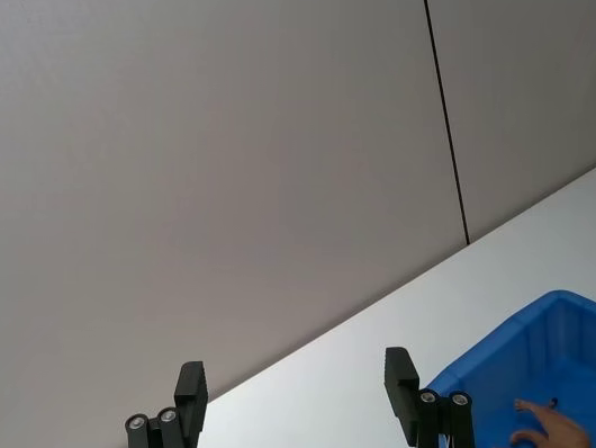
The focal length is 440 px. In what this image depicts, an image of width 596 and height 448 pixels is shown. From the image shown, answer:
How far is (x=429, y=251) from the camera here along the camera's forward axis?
540 millimetres

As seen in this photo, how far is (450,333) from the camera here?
454mm

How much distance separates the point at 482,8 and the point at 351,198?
0.811ft

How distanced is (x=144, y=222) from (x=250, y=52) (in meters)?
0.172

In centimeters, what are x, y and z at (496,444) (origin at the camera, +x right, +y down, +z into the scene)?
(15.1, 16.7, 34.2)

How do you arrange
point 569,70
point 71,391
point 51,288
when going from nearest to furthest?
1. point 51,288
2. point 71,391
3. point 569,70

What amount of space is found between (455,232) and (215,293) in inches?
12.04

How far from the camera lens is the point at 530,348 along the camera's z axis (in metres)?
0.357

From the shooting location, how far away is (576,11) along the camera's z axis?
532 mm

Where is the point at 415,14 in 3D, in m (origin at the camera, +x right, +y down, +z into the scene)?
(0.116, -0.208, 0.440)

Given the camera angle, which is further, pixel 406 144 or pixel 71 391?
pixel 406 144

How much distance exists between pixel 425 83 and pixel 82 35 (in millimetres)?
330

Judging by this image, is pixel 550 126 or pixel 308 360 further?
pixel 550 126

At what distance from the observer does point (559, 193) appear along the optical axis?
60.2 centimetres

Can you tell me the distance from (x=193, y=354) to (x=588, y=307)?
1.123 feet

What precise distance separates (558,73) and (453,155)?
17.9 centimetres

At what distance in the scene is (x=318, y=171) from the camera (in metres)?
0.442

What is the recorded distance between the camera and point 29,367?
36.7 centimetres

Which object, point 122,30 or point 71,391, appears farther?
point 71,391

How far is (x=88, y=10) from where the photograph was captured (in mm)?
316

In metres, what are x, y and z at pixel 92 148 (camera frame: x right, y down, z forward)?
(-0.163, -0.060, 0.343)

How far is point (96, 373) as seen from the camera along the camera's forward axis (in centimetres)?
39.5

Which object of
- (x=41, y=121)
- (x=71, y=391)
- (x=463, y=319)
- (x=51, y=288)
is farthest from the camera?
(x=463, y=319)
